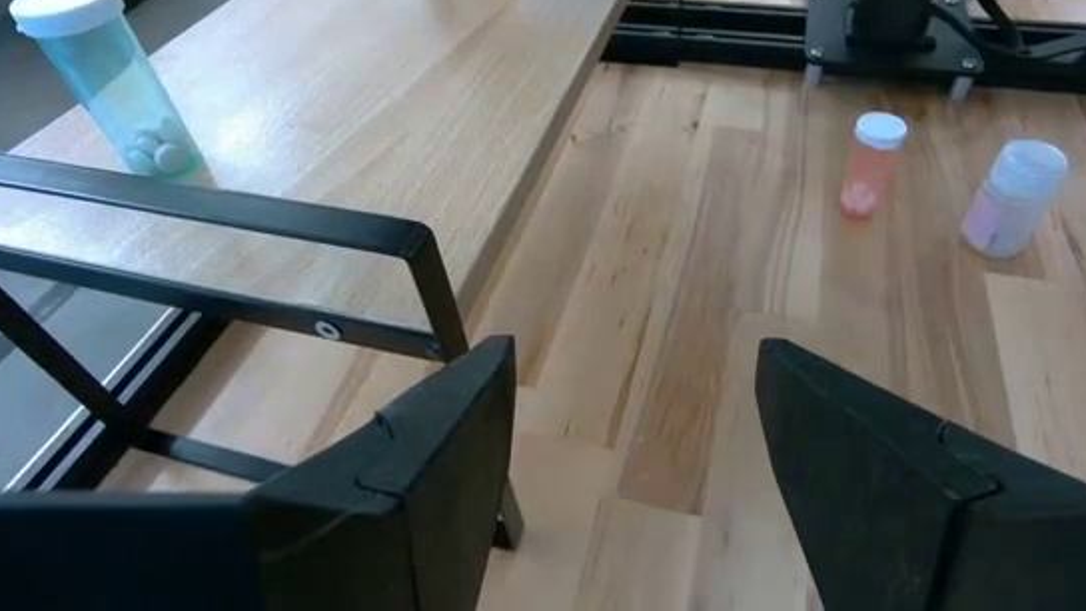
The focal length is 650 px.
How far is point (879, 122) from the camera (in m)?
0.362
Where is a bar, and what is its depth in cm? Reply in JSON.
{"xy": [246, 210], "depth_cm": 15.2}
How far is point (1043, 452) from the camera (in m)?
0.282
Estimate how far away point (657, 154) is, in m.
0.449
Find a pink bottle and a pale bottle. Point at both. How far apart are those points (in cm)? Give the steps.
Pink bottle: at (869, 162), depth ≈ 36.8 cm
Pale bottle: at (1017, 194), depth ≈ 33.5 cm
Difference across the image ≈ 6.7 cm
Depth difference = 36.8 - 33.5 = 3.3 cm
Straight-line distance = √(difference across the image² + depth difference²) = √(6.7² + 3.3²) = 7.5 cm
